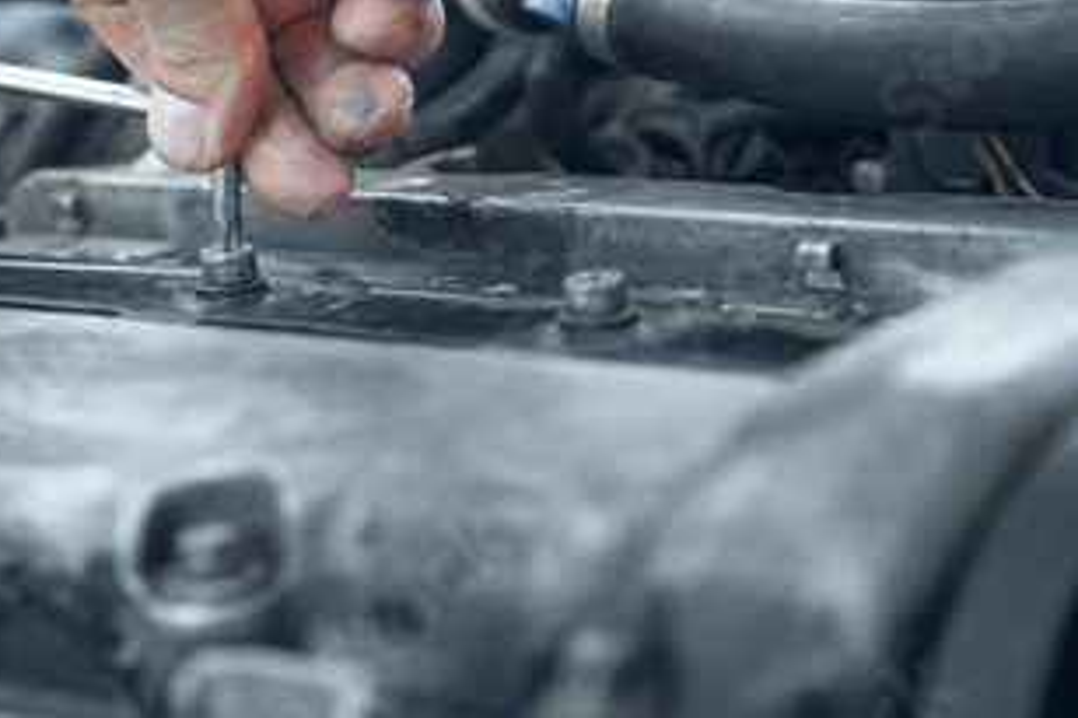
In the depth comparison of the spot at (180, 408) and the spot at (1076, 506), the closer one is the spot at (1076, 506).
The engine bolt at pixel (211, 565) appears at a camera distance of 43 cm.
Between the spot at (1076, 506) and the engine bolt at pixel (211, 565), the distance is 14 cm.
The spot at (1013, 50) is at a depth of 52 cm.
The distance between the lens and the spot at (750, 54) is 56 cm.
